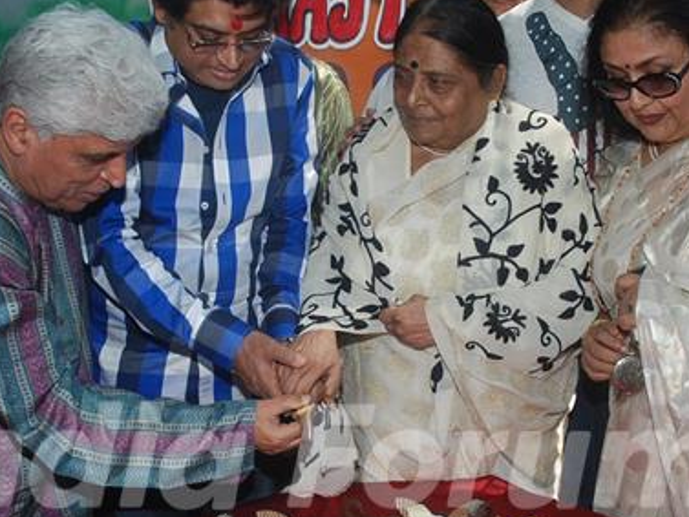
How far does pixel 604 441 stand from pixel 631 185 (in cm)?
64

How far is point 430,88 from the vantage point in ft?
9.19

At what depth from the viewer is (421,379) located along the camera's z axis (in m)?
2.88

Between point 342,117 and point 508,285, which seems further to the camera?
point 342,117

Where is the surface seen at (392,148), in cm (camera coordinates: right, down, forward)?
(12, -28, 296)

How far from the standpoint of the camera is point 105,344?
287 centimetres

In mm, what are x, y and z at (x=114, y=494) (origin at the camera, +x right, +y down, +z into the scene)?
(-548, 561, 2713)

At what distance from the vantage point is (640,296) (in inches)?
103

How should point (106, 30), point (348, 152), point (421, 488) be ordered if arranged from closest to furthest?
point (106, 30) → point (421, 488) → point (348, 152)

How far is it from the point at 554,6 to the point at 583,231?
911 mm

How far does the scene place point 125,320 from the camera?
2.83 metres

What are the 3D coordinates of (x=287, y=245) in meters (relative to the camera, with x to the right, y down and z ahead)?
(-0.14, -0.03, 2.94)

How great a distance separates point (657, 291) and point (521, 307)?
33cm

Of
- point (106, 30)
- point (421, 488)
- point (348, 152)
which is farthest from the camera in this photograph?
point (348, 152)

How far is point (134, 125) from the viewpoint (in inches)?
85.4

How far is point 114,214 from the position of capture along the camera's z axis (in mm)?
2740

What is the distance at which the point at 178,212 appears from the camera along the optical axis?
2.81m

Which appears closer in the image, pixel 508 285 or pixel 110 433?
pixel 110 433

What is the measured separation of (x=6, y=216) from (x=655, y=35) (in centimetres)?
146

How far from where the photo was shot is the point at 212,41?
8.75ft

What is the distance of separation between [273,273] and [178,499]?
61cm

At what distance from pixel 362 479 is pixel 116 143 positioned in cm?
120
